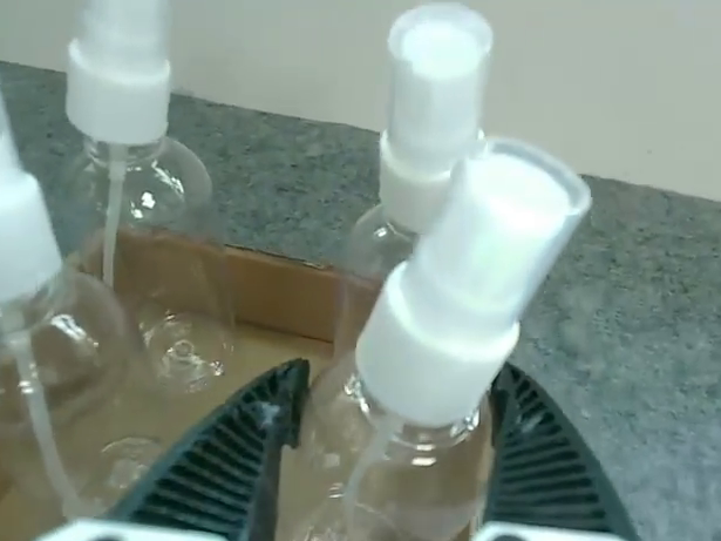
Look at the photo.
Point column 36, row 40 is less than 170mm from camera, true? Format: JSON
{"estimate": false}
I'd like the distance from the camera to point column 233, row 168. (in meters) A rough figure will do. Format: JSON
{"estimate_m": 0.30}
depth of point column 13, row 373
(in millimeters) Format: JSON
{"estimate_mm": 106}
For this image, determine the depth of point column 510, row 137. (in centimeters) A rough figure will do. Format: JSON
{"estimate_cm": 32}
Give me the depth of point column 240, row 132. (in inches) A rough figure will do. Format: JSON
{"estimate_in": 13}
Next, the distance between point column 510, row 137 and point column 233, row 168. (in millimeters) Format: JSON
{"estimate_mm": 164}
